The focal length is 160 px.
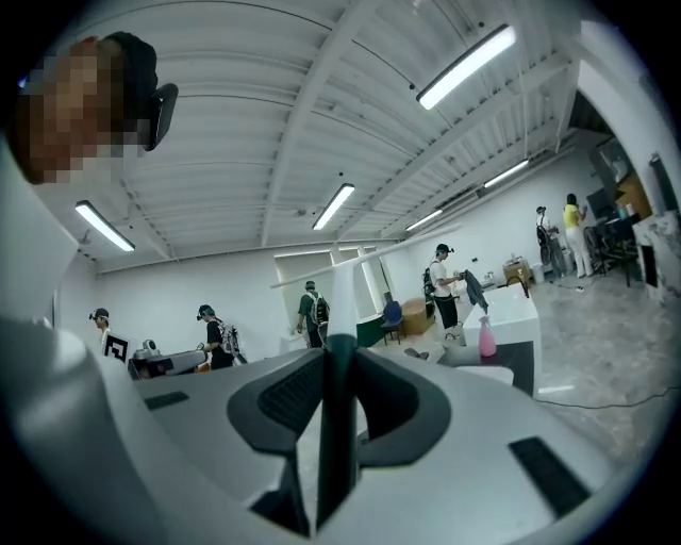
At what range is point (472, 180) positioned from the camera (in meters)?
2.594

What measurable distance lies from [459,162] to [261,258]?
14.712 feet

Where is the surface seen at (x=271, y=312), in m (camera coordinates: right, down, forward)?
(-1.400, 0.852, 3.106)

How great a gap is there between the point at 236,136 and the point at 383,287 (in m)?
4.754

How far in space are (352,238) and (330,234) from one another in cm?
71.8

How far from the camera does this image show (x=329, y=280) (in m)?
4.100

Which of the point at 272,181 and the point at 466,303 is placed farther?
the point at 466,303

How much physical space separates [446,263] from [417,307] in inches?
80.31

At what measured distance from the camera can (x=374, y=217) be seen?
3.846 m

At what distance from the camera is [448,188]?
3.063m

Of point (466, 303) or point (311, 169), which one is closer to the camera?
point (311, 169)

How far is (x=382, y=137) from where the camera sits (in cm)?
158.8

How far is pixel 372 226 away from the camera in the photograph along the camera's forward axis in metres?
4.408

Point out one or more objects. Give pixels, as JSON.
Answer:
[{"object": "squeegee", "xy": [343, 303]}, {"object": "pink spray bottle", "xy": [486, 336]}, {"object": "basin", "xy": [479, 375]}]

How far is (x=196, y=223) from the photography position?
1.956 metres

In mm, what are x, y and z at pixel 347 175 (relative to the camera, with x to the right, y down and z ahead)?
(110, -1405, 2142)

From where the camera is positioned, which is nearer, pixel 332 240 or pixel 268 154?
pixel 268 154

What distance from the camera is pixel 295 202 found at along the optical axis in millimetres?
2445
